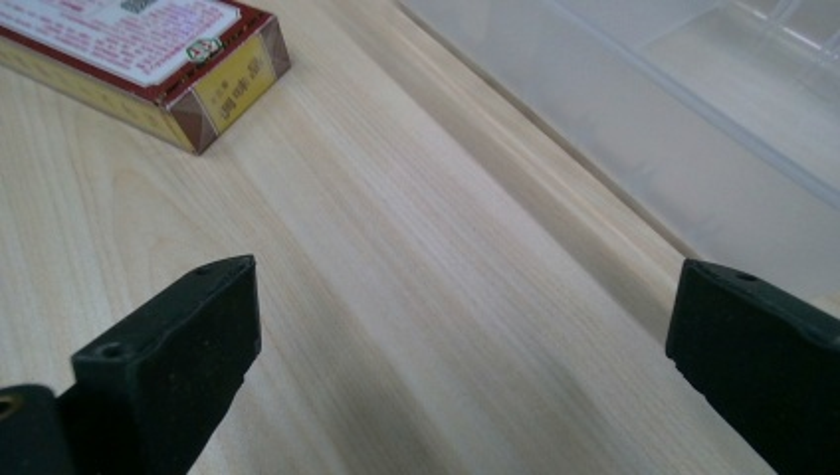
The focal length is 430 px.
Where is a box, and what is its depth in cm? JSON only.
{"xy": [171, 64], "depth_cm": 15.1}
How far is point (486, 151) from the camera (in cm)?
16.3
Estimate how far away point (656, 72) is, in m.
0.110
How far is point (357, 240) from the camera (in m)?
0.143
